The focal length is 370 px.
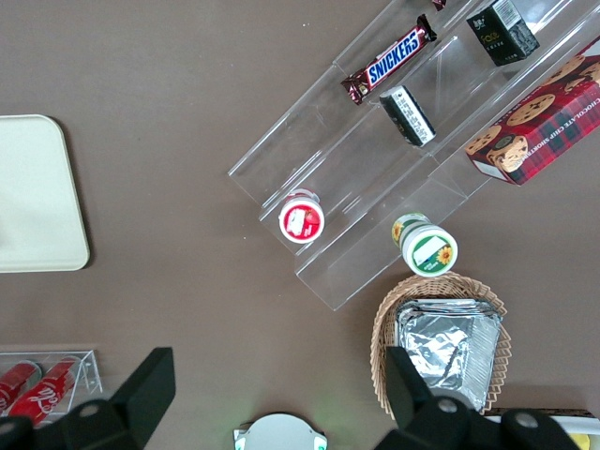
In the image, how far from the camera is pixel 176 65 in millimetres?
534

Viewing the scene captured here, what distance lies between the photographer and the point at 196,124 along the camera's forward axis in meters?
0.557

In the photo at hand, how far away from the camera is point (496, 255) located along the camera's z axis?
2.014 ft

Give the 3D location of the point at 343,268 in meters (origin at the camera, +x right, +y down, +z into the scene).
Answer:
(0.054, 0.066, 0.533)

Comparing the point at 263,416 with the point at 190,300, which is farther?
the point at 263,416

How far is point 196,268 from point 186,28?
1.190 feet

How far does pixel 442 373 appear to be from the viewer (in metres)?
0.601

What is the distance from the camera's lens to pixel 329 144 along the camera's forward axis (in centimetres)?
56.7

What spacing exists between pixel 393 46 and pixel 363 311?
41.6cm

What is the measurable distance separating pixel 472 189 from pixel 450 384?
0.351 metres

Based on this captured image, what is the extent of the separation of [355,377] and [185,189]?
0.447 m

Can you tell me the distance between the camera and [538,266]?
0.621 metres

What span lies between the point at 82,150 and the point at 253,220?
27.7cm

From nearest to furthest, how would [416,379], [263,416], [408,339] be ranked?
[416,379] → [408,339] → [263,416]

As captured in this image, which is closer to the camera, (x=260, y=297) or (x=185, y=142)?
(x=185, y=142)

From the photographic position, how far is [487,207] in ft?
1.940

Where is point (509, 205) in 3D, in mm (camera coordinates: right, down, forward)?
(321, -26, 589)

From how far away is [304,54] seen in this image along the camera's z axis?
0.533 m

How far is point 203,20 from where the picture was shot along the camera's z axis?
51.9 centimetres

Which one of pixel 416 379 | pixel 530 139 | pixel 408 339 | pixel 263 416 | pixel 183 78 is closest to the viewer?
pixel 416 379

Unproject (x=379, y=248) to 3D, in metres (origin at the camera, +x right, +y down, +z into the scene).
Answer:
(0.103, 0.037, 0.521)

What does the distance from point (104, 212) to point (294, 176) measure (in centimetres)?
31.0
